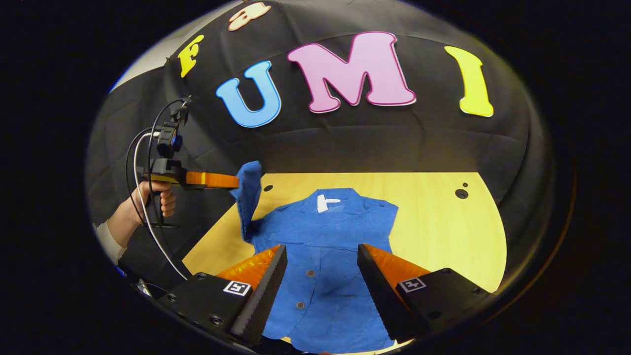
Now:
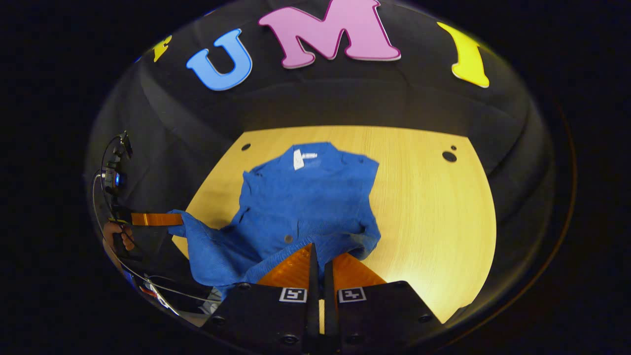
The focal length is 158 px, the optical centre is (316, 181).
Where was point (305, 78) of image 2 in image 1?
[330, 124]
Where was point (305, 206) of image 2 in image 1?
[329, 246]
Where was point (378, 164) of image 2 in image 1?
[398, 208]
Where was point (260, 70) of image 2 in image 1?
[287, 112]
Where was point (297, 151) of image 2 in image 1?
[321, 195]
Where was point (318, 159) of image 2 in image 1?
[341, 203]
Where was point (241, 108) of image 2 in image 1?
[267, 149]
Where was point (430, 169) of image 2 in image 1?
[444, 207]
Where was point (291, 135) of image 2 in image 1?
[314, 180]
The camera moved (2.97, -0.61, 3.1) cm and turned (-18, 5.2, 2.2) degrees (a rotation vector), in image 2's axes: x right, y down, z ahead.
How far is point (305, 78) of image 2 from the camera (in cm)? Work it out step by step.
Match in image 1: (330, 124)
Lens distortion: too large to triangulate
Depth by eye ≈ 42.0 cm
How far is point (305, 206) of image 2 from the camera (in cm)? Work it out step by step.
Match in image 1: (329, 246)
Lens distortion: too large to triangulate
Depth by eye ≈ 40.9 cm
